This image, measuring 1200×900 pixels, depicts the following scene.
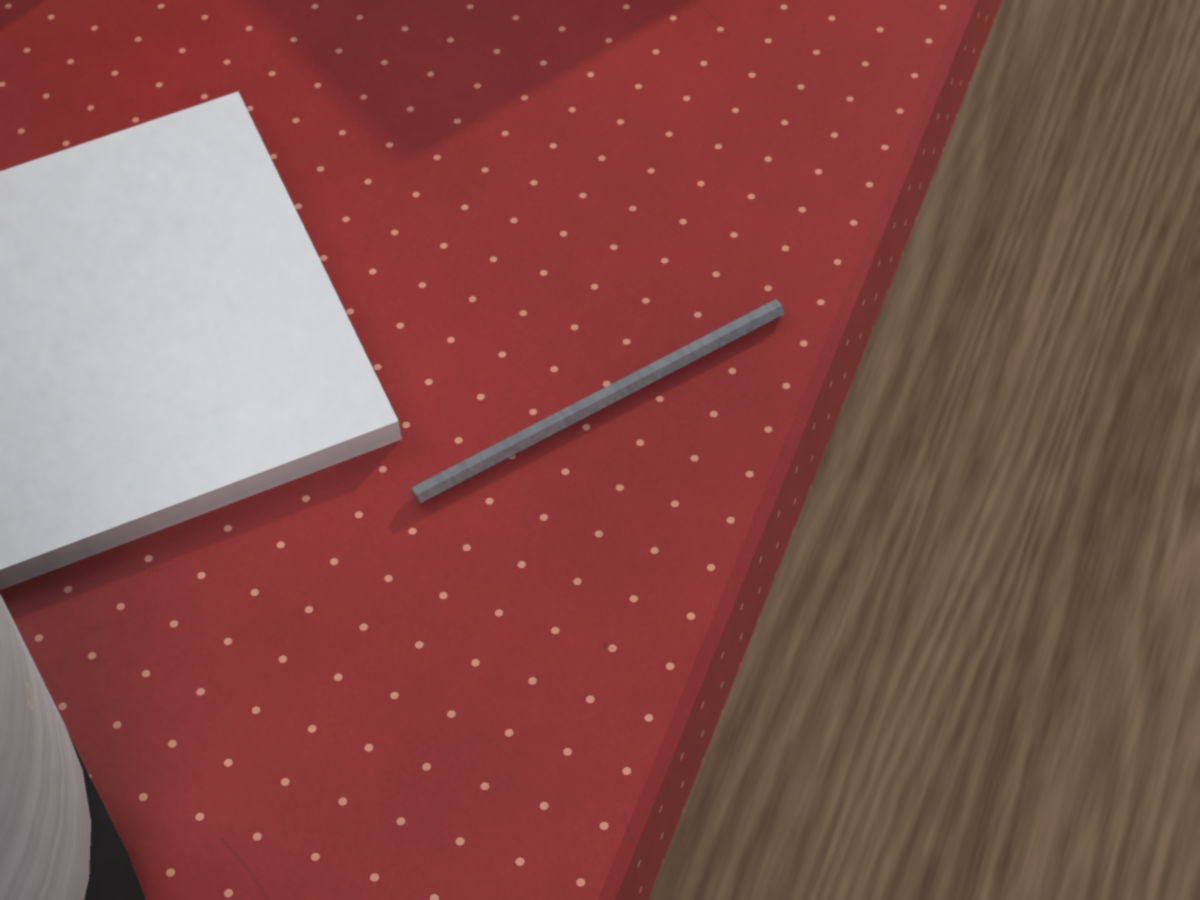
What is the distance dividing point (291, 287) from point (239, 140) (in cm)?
3.7

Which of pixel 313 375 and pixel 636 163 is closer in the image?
pixel 313 375

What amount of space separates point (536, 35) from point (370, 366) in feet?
0.284

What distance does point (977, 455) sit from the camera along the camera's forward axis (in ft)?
4.122

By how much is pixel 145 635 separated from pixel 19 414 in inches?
1.86

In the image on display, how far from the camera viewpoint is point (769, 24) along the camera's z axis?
0.422 metres

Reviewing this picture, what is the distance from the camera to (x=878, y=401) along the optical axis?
4.202 feet

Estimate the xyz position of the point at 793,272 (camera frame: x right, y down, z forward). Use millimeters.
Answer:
(34, -31, 387)

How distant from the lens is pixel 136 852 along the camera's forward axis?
328mm

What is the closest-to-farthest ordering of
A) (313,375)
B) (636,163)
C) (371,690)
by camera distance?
(371,690), (313,375), (636,163)

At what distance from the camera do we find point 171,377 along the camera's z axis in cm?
37.2

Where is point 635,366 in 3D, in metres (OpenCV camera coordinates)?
(0.006, -0.014, 0.376)

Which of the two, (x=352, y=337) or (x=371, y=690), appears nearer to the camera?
(x=371, y=690)

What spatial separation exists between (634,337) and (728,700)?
31.86 inches

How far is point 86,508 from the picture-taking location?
358 millimetres

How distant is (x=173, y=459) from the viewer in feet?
1.189

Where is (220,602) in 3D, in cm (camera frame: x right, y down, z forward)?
(-6.0, 2.4, 35.2)

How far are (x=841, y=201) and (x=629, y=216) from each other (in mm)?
38

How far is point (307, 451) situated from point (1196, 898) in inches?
33.11

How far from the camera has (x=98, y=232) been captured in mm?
392

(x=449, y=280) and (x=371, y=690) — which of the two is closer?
(x=371, y=690)

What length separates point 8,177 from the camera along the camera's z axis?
0.400 metres

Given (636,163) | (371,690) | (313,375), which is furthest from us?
(636,163)
